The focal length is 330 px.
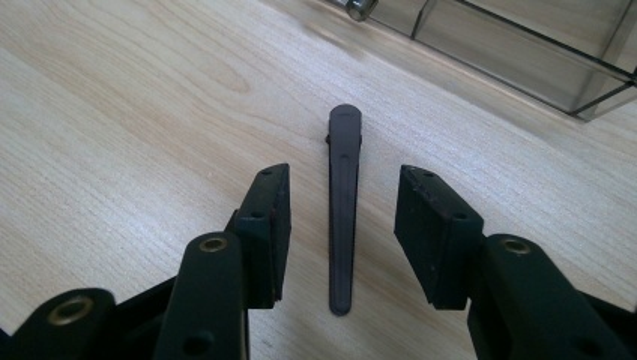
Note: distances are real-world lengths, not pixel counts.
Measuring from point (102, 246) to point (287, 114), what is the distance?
93 millimetres

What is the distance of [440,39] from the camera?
0.449 feet

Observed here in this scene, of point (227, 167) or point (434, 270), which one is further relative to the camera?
point (227, 167)

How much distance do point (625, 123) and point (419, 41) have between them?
0.290 feet

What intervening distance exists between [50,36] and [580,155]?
0.242m

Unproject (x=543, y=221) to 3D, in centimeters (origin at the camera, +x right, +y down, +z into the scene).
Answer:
(8.6, 1.6, 12.4)

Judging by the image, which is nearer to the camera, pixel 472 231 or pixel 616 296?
pixel 472 231

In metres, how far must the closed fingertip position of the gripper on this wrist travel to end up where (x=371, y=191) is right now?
0.022

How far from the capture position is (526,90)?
0.134 meters

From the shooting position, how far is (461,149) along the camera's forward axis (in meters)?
0.132

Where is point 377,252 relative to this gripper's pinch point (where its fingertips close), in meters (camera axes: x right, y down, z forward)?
(0.014, 0.021, 0.013)

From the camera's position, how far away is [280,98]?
142mm

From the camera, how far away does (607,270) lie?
119 millimetres

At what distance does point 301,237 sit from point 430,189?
61 millimetres

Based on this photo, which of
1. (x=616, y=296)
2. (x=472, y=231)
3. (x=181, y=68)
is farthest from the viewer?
(x=181, y=68)

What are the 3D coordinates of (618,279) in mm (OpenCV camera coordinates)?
(110, 37, 119)

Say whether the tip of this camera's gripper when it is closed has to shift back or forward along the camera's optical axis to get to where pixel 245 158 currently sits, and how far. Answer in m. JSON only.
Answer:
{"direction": "forward", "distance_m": 0.025}

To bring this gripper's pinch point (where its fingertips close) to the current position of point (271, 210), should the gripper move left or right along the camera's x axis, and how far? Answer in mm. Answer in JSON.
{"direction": "left", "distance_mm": 20}

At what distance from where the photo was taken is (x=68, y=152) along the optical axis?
0.143 meters

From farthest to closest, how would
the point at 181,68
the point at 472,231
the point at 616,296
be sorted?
the point at 181,68 > the point at 616,296 > the point at 472,231

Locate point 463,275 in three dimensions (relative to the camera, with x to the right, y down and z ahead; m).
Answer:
(0.033, 0.022, 0.074)

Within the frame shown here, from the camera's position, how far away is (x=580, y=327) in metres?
0.048

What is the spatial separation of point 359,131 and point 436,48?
0.053 meters

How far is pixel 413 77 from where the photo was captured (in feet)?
0.459

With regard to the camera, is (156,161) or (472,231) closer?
(472,231)

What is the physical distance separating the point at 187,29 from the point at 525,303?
0.541 feet

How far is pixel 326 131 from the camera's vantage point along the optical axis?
0.450ft
